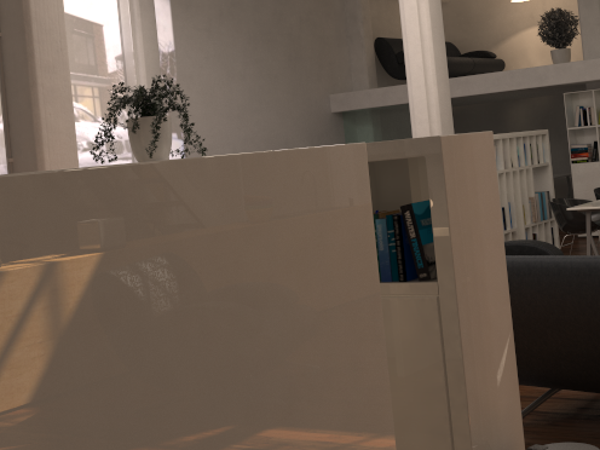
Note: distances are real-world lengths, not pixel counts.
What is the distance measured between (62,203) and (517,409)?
2968mm

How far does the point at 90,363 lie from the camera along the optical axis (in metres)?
2.94

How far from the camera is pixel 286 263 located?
3690 millimetres

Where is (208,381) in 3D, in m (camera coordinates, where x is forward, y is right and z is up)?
(3.34, -0.28, -0.48)

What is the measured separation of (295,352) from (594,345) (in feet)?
10.5

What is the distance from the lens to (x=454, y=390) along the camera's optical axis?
15.7ft

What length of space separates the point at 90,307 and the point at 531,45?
21254 mm

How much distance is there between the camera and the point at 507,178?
1454 centimetres

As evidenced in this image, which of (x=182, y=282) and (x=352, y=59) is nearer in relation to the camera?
(x=182, y=282)

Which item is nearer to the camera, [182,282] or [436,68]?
[182,282]

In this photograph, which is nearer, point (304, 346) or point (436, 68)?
point (304, 346)

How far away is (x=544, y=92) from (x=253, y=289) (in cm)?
1813

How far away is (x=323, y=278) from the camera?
12.7 feet

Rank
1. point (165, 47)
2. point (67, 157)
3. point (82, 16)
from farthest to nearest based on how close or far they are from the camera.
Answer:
point (165, 47)
point (82, 16)
point (67, 157)

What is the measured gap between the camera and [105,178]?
3007 millimetres

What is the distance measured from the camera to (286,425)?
3.65m

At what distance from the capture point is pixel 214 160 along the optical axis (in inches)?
134

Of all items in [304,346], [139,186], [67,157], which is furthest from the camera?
[67,157]

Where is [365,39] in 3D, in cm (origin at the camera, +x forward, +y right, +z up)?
(2092, 130, 366)

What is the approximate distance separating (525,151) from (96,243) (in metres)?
12.7

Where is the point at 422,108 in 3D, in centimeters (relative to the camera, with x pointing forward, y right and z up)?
(1309, 151, 143)

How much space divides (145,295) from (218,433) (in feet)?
1.76

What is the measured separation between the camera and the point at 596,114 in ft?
58.9
